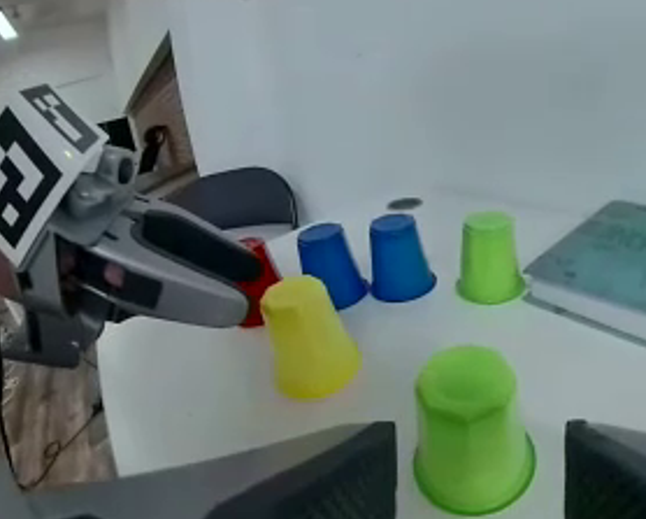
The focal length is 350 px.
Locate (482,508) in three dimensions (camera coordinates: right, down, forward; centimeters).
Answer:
(7.3, 13.7, 15.5)

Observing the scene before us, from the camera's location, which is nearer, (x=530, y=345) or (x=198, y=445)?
(x=530, y=345)

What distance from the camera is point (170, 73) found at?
2.569 metres

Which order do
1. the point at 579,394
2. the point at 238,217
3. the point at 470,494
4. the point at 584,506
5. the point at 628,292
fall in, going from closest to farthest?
the point at 584,506
the point at 470,494
the point at 579,394
the point at 628,292
the point at 238,217

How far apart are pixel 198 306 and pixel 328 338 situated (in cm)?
9.8

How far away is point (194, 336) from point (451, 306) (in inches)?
11.36

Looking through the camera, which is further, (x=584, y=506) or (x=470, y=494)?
(x=470, y=494)

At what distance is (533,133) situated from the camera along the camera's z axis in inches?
17.63

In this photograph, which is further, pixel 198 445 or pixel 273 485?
pixel 198 445

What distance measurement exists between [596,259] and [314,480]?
0.324 meters

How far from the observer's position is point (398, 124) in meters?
0.698

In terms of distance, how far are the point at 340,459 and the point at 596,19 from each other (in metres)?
0.526

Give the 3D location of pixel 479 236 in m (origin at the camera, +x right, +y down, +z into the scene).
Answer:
(0.138, -0.021, 0.295)

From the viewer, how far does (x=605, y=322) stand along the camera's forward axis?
0.739 ft

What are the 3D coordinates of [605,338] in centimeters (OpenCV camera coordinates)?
(22.3, 6.9, 22.1)

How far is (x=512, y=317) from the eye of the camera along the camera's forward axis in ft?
0.938

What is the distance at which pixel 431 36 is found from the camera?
54.3 cm

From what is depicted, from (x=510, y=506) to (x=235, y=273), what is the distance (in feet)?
0.821

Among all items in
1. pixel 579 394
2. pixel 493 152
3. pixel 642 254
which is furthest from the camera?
pixel 493 152

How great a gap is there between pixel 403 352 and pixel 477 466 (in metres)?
0.153

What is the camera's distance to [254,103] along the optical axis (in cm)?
123.3

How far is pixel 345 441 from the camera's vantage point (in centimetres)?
9.8

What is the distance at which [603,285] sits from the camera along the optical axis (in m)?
0.232
